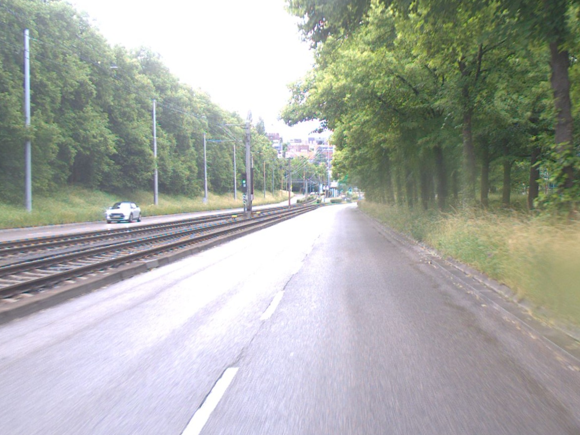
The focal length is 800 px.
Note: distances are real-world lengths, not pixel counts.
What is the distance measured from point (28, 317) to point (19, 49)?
4447 centimetres

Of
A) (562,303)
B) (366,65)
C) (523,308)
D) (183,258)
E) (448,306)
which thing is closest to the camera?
(562,303)

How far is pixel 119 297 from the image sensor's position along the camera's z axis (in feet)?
41.8

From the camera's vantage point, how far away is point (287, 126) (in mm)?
31001

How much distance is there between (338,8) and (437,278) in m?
5.29

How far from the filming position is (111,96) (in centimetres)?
7366

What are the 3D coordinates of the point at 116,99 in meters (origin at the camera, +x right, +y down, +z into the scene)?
(-16.63, -10.91, 78.77)

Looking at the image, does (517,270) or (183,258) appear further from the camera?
(183,258)

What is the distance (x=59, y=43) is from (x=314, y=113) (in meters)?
40.1

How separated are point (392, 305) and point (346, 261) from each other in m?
8.41

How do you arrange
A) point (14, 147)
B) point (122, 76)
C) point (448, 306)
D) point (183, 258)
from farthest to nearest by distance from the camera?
point (122, 76)
point (14, 147)
point (183, 258)
point (448, 306)

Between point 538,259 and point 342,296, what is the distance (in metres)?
3.66

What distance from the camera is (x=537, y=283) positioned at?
29.1 feet

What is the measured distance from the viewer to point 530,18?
512 inches

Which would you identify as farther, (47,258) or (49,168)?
(49,168)

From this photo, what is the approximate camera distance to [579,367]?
714 centimetres

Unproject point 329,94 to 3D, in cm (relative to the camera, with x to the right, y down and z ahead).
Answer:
(140, -409, 2796)

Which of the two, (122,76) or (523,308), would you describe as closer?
(523,308)

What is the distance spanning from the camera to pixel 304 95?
99.5 feet

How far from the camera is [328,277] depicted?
1573cm

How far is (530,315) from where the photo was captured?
32.5ft

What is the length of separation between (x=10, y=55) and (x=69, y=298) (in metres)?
42.4

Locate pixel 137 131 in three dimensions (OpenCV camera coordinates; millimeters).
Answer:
(-14639, -7916, 79031)
